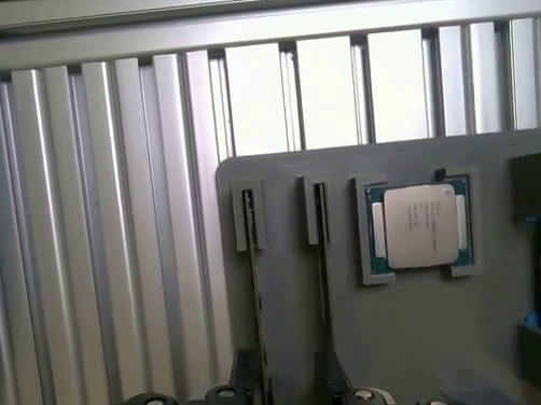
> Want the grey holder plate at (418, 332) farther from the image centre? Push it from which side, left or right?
left
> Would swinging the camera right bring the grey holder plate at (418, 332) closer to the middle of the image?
yes
